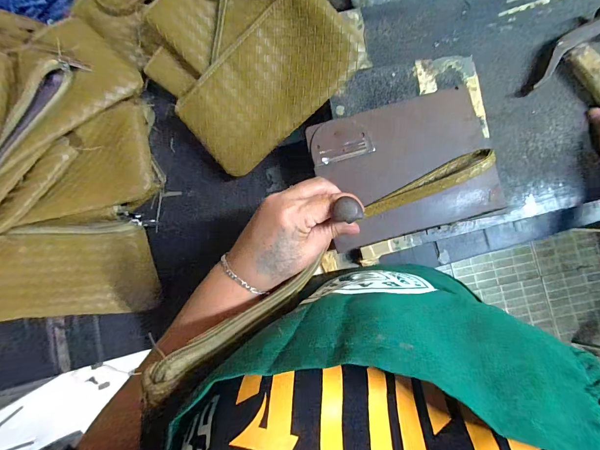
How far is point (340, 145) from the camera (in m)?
0.32
